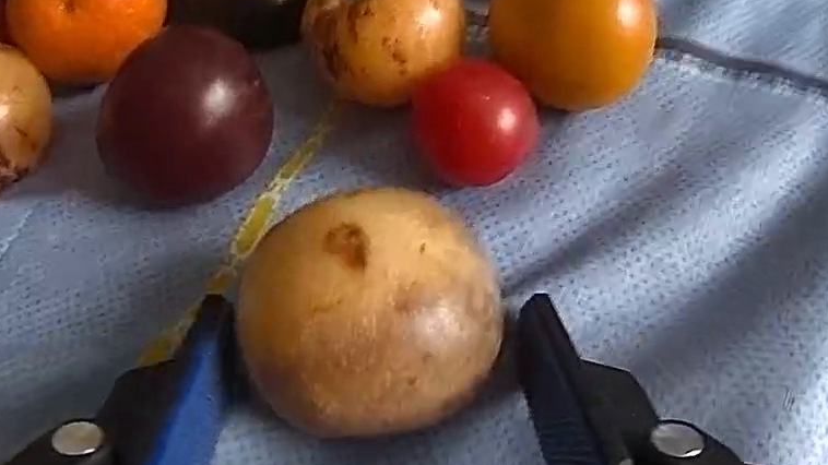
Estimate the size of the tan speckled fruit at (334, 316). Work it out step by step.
True size ≈ 4.3 cm
Edges: (237, 329), (500, 296)
Size in the image = √((500 − 237)² + (329 − 296)²) = 265 px
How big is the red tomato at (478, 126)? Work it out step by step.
True size ≈ 2.6 cm
Edges: (436, 74), (513, 170)
Size in the image = √((513 − 436)² + (170 − 74)²) = 123 px
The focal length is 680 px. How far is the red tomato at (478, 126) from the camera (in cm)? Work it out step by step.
Distance from the camera = focal length × true size / size in the image = 680 × 2.6 / 123 = 14.4 cm
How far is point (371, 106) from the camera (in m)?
0.165
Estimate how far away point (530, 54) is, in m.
0.145
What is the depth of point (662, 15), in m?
0.175
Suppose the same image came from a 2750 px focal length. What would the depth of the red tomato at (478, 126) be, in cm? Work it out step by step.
Distance from the camera = focal length × true size / size in the image = 2750 × 2.6 / 123 = 58.1 cm
